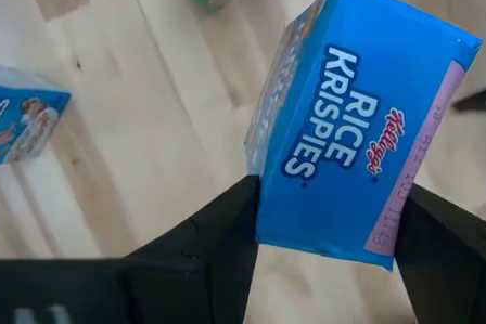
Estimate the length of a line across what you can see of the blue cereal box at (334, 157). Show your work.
Physical size ≈ 7.1 cm
Edges: (298, 249), (398, 0)
Size in the image = sqrt((398 - 298)^2 + (249 - 0)^2) = 268 px
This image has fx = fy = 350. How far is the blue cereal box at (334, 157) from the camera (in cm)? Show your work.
Distance from the camera = focal length * physical size / size in the image = 350 * 7.1 / 268 = 9.3 cm
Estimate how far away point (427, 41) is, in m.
0.09
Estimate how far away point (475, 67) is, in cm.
35.2
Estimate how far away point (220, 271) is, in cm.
6.6
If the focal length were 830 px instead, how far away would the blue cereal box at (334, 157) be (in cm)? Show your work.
Distance from the camera = focal length * physical size / size in the image = 830 * 7.1 / 268 = 22.0 cm
